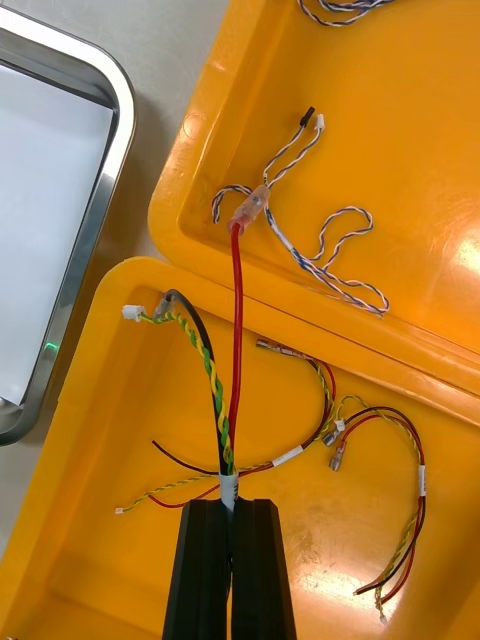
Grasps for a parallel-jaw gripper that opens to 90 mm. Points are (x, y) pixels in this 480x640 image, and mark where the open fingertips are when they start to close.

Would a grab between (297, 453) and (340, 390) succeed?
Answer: No

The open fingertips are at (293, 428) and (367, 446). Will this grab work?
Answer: No

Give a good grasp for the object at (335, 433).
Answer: [[318, 456], [350, 403]]

